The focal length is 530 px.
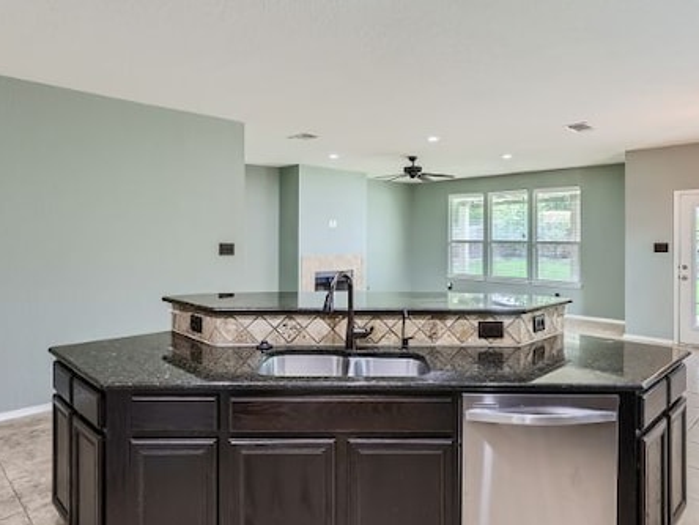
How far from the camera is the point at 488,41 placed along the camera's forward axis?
315cm

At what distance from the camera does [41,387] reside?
4292mm

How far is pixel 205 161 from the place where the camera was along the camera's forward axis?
525cm

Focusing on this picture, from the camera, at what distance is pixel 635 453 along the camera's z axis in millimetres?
1939

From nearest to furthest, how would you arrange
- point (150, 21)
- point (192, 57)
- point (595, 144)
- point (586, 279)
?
point (150, 21)
point (192, 57)
point (595, 144)
point (586, 279)

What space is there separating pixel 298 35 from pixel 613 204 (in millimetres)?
6987

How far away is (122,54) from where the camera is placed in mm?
3471

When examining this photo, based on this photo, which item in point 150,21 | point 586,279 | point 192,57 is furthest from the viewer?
point 586,279

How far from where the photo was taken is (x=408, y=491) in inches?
78.0

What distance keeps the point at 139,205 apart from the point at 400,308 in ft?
10.2

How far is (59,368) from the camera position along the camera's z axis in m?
2.42

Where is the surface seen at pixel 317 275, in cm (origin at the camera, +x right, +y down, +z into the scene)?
(-53, 20, 889)

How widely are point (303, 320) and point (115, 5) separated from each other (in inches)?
75.2

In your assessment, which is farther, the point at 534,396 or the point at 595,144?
the point at 595,144

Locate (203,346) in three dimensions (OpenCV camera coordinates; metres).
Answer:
(-0.72, 0.41, 2.68)

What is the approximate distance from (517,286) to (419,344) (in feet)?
24.9

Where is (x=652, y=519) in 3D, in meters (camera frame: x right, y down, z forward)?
(1.18, 0.99, 2.09)

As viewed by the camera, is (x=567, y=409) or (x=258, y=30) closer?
(x=567, y=409)

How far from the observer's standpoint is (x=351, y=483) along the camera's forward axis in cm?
198

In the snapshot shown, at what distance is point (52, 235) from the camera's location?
4.29 m

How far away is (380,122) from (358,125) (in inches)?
11.0

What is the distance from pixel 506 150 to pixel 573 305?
135 inches

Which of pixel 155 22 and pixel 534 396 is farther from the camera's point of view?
pixel 155 22
